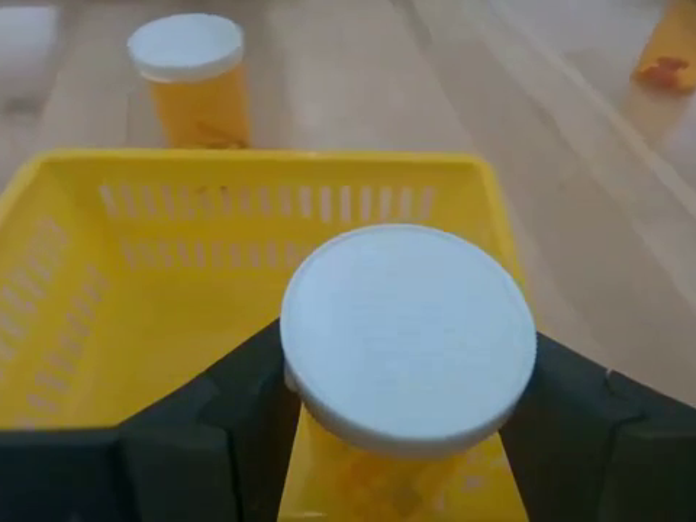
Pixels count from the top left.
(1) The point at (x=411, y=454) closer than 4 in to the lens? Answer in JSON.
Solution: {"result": true}
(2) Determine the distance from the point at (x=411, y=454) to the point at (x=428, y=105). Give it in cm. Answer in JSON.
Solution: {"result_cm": 24.4}
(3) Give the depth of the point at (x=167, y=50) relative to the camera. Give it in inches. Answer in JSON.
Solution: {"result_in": 7.4}
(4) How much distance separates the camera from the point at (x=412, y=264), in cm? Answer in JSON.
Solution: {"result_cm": 9.4}
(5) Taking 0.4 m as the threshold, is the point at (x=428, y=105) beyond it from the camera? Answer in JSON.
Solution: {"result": false}
